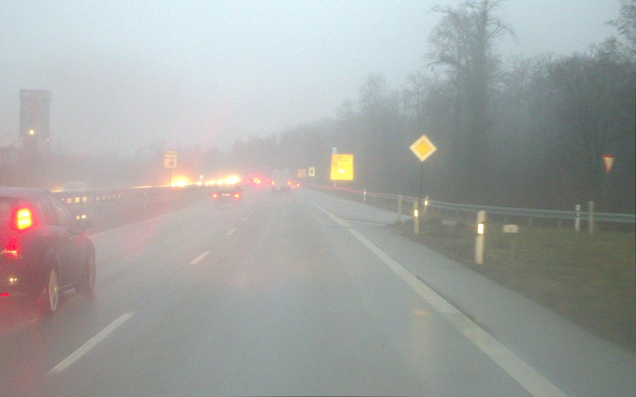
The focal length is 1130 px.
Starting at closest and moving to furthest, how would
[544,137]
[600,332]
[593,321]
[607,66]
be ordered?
[607,66]
[600,332]
[593,321]
[544,137]

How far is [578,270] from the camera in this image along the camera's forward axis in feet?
66.3

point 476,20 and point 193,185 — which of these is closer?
point 476,20

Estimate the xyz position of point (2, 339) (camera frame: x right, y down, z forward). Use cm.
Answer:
(-292, 135, 1057)

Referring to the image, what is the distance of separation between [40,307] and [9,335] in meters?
0.39

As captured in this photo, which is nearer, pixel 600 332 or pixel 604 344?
pixel 604 344

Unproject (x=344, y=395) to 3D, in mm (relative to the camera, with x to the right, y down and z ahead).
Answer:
(206, 1431, 8142)

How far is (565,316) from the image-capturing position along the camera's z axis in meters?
13.3

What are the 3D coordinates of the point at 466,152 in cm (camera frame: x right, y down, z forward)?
(438, -121, 3296)

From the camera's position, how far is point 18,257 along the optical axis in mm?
10685

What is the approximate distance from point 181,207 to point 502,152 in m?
37.2

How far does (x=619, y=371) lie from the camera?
941 cm

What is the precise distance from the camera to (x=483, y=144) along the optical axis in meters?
32.9

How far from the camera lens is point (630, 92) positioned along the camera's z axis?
1056cm

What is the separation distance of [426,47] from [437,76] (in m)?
0.91

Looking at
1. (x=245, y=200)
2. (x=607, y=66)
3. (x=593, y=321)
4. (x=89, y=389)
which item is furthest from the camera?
(x=245, y=200)

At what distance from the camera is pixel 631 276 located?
19.7 meters

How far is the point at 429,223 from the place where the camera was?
33.1 meters

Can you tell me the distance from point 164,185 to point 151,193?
0.86m

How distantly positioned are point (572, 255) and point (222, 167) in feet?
149

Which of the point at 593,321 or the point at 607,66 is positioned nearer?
the point at 607,66

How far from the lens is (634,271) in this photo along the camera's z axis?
20.7 m

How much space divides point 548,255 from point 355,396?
16701mm
